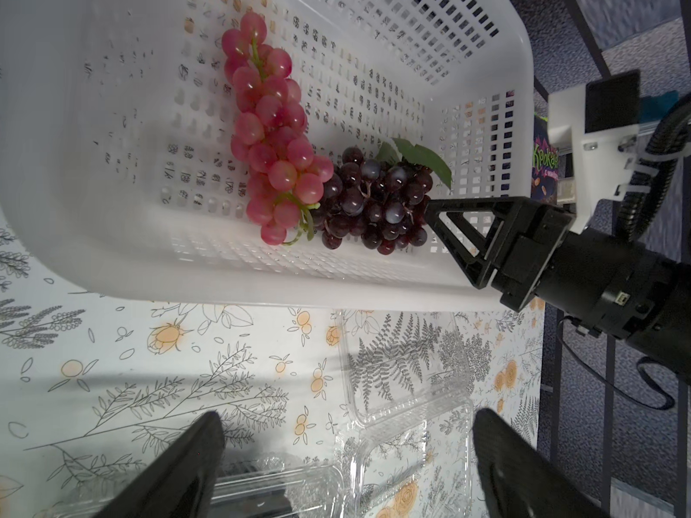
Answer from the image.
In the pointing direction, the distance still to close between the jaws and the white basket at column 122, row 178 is 5 inches.
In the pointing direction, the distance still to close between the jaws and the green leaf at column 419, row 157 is 8 inches.
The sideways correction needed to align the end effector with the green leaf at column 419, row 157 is 3 inches right.
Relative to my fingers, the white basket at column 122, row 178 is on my left.
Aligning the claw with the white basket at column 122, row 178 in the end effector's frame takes 5 inches left and 2 inches up.
